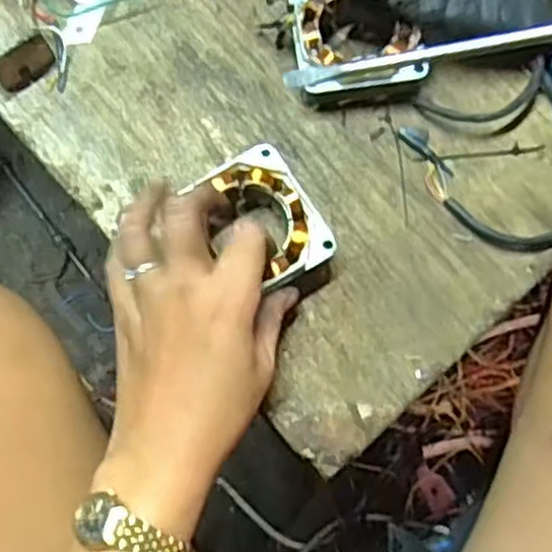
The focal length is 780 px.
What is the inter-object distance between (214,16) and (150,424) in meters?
0.268

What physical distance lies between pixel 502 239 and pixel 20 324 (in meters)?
0.277

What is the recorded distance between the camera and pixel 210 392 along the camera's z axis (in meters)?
0.370

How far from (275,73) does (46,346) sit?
8.64 inches

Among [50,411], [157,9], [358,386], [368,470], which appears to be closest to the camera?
[50,411]

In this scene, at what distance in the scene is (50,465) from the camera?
0.379 m

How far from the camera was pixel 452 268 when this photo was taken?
46.7 centimetres

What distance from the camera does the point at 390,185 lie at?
0.476m

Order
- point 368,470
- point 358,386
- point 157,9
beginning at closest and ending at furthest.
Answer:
point 358,386 → point 157,9 → point 368,470

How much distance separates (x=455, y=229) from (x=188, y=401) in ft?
0.657

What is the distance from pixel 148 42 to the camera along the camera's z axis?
0.486 m

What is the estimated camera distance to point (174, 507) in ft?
1.166

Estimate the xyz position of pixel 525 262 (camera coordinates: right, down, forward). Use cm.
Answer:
(14.3, -0.9, 46.8)

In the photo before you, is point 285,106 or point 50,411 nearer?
point 50,411

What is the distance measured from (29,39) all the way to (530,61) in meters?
0.306

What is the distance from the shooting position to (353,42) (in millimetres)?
501

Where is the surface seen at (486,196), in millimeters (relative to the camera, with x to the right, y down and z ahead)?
(125, -49, 477)

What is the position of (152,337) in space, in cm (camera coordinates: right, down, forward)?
(-6.1, 3.0, 38.3)

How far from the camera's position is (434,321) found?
45.9cm

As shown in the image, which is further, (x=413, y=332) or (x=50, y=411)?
(x=413, y=332)

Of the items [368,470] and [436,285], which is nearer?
[436,285]

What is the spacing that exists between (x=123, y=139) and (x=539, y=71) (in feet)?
0.844

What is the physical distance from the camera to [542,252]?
46.8 cm
